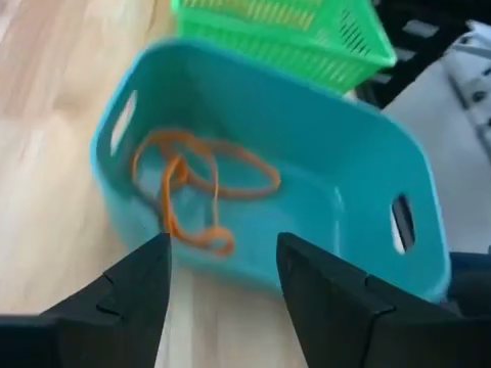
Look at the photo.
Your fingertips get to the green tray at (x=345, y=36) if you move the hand 0.107 meters right, 0.079 meters up and 0.190 meters forward.
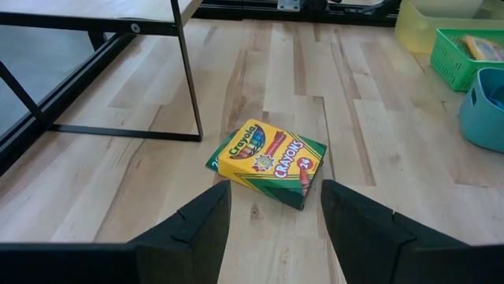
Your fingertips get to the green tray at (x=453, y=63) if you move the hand 0.294 meters right, 0.040 meters up and 0.309 meters forward.
